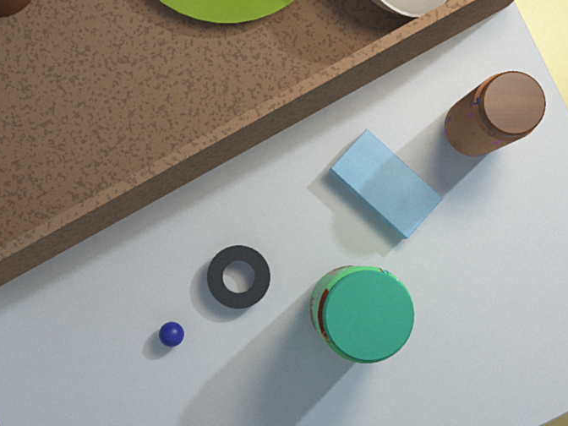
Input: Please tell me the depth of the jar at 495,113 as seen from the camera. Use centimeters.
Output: 78.7
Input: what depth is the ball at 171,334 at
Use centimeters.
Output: 88.6
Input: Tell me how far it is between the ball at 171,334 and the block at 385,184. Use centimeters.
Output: 25.6
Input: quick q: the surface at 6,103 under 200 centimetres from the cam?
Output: Yes
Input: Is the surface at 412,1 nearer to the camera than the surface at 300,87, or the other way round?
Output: surface at 300,87
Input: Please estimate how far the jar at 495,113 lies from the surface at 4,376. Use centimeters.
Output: 53.4
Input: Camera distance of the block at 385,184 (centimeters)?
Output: 90.0
